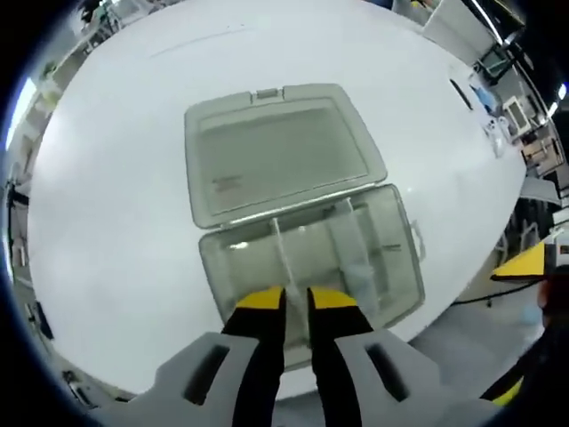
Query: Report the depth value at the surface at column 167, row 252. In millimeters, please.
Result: 150 millimeters
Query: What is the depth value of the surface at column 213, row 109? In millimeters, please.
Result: 150 millimeters
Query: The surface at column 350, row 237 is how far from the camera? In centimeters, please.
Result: 13.7 centimeters
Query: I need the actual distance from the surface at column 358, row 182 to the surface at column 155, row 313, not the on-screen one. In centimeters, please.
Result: 23.9 centimeters
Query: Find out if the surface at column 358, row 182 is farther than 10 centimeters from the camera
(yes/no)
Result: Yes
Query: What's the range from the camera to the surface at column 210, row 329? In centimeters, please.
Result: 14.0 centimeters
